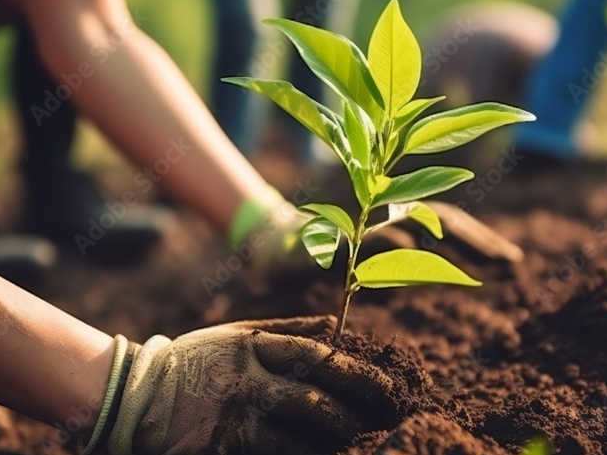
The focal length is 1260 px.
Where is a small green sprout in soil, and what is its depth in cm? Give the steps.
Pixel: (380, 146)
Edge pixels: (383, 11), (404, 284)
Size in pixels = sqrt((404 - 383)^2 + (284 - 11)^2) = 274 px
True size: about 20.2 cm
Depth = focal length * true size / size in pixels = 1260 * 20.2 / 274 = 92.9 cm
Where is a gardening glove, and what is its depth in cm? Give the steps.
Pixel: (240, 401)
Edge pixels: (102, 410), (387, 395)
Size in pixels = sqrt((387 - 102)^2 + (410 - 395)^2) = 285 px
True size: about 21.3 cm
Depth = focal length * true size / size in pixels = 1260 * 21.3 / 285 = 94.2 cm
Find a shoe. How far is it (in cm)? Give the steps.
Pixel: (91, 219)
Edge pixels: (27, 199), (159, 241)
Size in pixels = sqrt((159 - 27)^2 + (241 - 199)^2) = 139 px
True size: about 17.9 cm
Depth = focal length * true size / size in pixels = 1260 * 17.9 / 139 = 162.3 cm
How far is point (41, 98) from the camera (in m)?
1.60
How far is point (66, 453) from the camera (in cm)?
109.0
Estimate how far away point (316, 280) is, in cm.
121.3
